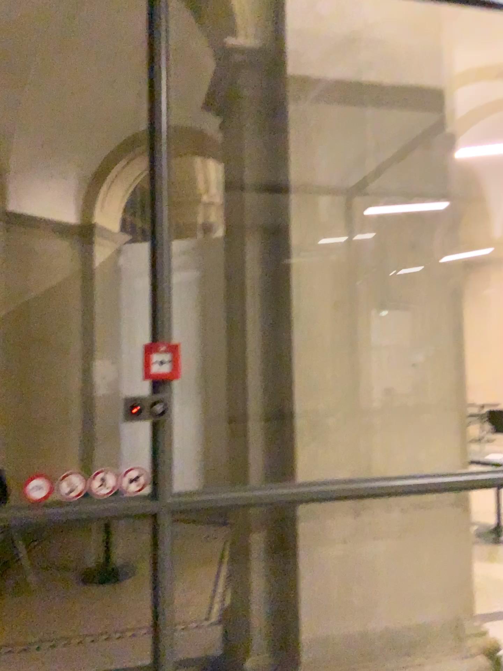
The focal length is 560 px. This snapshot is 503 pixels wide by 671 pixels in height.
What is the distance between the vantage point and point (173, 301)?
82.2 inches

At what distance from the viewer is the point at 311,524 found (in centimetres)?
259

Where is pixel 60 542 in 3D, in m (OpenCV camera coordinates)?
(-1.62, 1.83, 4.75)

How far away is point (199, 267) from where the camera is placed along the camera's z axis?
7.07 ft

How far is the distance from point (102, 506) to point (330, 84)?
217cm

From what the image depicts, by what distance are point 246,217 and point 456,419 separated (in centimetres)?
148

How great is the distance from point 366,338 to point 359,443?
504 mm

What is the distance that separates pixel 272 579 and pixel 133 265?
1647mm

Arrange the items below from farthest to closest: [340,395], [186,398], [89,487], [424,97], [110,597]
1. [110,597]
2. [424,97]
3. [340,395]
4. [186,398]
5. [89,487]

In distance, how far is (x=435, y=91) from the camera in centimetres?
288

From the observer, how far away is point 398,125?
9.23ft

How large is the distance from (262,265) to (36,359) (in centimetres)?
120

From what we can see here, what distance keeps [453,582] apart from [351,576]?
61 centimetres

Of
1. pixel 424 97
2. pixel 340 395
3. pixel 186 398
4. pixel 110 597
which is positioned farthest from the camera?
pixel 110 597

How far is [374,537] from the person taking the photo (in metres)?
2.64

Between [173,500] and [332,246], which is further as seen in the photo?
[332,246]

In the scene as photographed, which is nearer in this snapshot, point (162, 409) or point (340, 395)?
point (162, 409)

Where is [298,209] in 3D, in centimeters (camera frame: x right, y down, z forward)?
(23, -57, 266)

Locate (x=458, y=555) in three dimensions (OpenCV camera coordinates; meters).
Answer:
(1.07, 1.17, 2.87)

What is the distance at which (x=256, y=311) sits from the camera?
2.75m

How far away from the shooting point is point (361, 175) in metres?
2.75

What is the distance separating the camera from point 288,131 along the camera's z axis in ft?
8.75

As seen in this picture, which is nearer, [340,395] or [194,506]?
[194,506]
